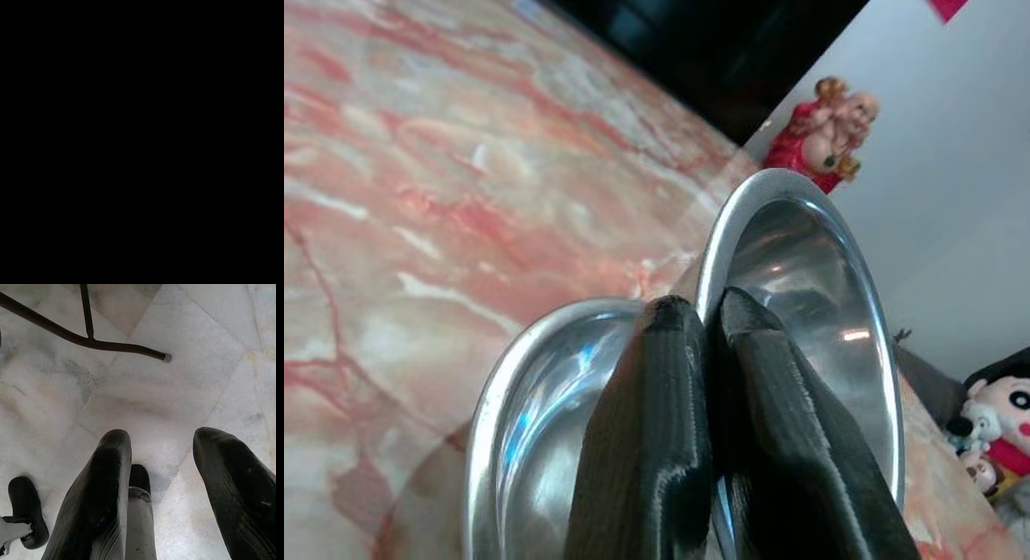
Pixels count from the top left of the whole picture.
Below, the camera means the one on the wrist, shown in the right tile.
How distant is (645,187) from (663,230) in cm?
6.9

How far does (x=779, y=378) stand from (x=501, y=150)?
0.999 ft

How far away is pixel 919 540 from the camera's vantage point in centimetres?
31.2

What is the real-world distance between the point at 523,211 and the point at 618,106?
0.36 meters

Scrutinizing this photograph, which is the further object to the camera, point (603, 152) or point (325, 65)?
point (603, 152)

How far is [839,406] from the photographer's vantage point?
6.5 centimetres

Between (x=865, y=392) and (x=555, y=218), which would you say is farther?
(x=555, y=218)

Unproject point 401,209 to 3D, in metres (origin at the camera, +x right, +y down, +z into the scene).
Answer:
(-0.125, -0.035, 0.227)

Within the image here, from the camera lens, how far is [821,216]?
15.4 centimetres

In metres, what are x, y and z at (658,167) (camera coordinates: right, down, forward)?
(-0.003, -0.124, 0.517)

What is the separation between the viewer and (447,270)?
0.22 m

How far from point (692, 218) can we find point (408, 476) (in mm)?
359

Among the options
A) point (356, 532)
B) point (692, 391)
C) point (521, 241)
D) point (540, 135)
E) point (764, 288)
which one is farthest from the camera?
point (540, 135)

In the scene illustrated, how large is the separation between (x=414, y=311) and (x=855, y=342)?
0.17m

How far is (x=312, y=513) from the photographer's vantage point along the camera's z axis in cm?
12.5

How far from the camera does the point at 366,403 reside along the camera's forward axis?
0.505 feet

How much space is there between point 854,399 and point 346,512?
0.17m

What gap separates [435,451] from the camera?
0.503 ft

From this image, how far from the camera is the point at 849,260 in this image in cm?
16.9

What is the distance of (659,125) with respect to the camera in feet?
2.23

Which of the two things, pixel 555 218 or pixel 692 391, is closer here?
pixel 692 391

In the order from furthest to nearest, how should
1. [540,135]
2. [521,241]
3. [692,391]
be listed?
[540,135], [521,241], [692,391]

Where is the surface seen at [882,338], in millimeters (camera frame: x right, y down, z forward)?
(84, 22, 180)
